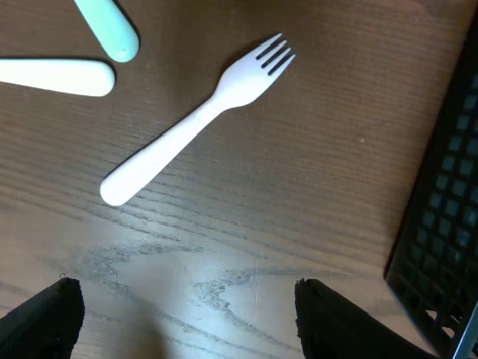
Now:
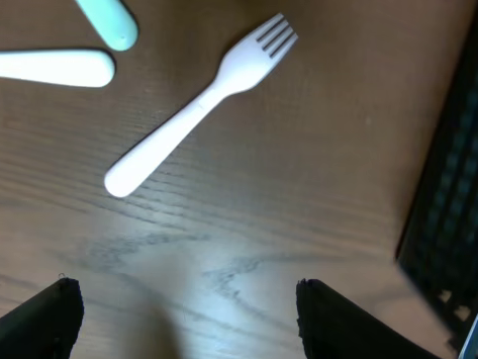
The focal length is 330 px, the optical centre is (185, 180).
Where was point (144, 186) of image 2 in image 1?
[139, 196]
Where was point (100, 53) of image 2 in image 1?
[101, 63]
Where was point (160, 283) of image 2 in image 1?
[151, 293]
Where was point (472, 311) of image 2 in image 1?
[456, 331]
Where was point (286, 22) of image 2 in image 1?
[285, 41]
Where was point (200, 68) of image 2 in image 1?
[200, 82]
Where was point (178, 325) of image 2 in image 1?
[168, 335]
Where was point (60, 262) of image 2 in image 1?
[51, 269]
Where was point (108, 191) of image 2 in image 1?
[103, 200]
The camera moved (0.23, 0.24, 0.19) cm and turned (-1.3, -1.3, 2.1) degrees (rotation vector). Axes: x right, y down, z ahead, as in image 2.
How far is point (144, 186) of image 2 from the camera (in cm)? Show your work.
Same point in image 1: (139, 196)
Lens distortion: small
Without the rotation = (139, 196) rotated by (1.3, 1.3, -2.1) degrees = (147, 190)
Disparity in y = 190 - 186 = 4 px, too small to triangulate
Estimated depth: about 23.4 cm
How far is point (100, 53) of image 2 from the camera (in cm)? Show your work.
Same point in image 1: (101, 63)
Lens distortion: small
Without the rotation = (101, 63) rotated by (1.3, 1.3, -2.1) degrees = (104, 58)
Disparity in y = 58 - 53 = 5 px, too small to triangulate
Estimated depth: about 20.7 cm
